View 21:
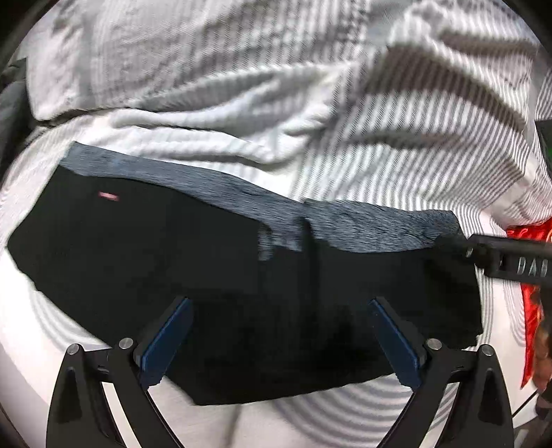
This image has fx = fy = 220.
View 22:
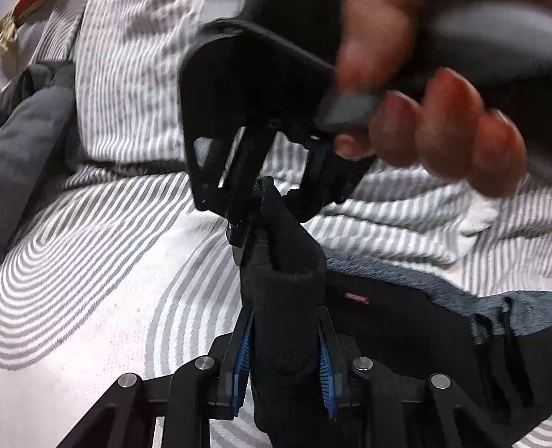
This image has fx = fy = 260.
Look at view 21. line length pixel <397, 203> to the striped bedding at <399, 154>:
2.8 in
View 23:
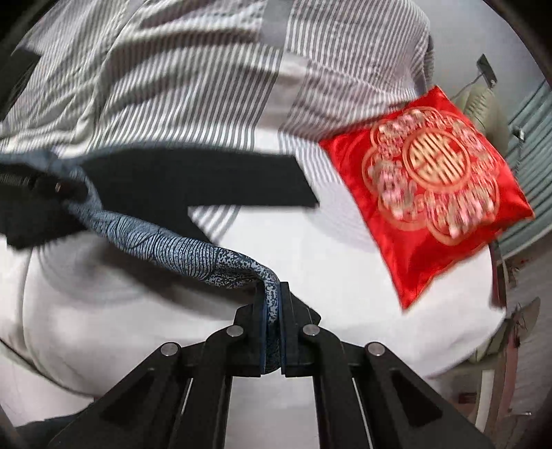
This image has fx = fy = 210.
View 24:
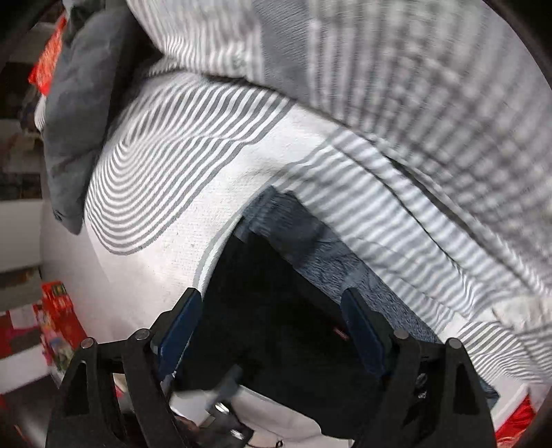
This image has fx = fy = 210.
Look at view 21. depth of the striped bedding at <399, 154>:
10.1 in
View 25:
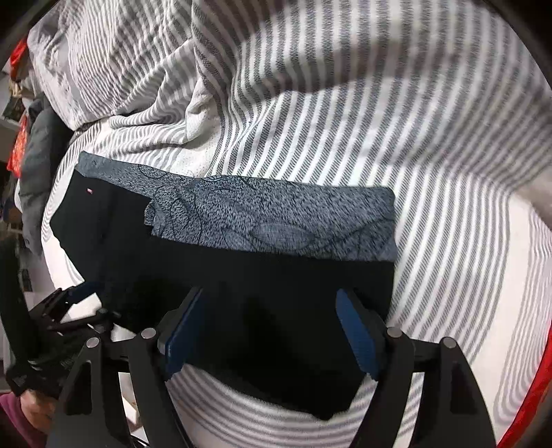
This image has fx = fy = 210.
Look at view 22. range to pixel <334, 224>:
12.3 in
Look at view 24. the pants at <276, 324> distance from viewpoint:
8.1 in
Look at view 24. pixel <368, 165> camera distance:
7.5 in
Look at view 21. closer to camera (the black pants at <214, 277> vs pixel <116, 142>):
the black pants at <214, 277>
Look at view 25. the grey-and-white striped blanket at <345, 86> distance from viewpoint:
5.6 in
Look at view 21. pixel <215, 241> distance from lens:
8.0 in
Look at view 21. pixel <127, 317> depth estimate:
5.9 in
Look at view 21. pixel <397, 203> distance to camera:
10.3 in
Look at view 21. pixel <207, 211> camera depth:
8.0 in
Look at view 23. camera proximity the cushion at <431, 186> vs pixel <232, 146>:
the cushion at <431, 186>
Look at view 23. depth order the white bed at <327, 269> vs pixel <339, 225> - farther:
pixel <339, 225>
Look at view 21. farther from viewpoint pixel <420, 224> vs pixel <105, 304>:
pixel <420, 224>
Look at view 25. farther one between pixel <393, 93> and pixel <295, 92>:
pixel <295, 92>
